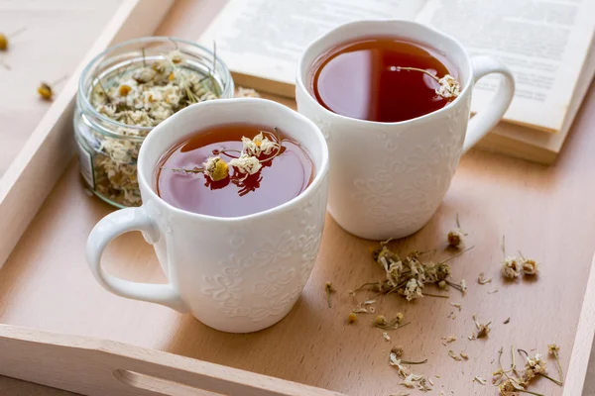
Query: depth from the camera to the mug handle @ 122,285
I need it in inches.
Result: Approximately 23.3 in.
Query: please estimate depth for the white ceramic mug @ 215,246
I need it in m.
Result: Maybe 0.564 m.
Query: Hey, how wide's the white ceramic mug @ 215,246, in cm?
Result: Looks like 9.5 cm.
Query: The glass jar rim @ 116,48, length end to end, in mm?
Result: It's 71 mm long.
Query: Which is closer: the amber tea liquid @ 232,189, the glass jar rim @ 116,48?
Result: The amber tea liquid, it seems.
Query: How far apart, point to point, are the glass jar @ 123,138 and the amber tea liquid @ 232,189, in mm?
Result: I get 102 mm.
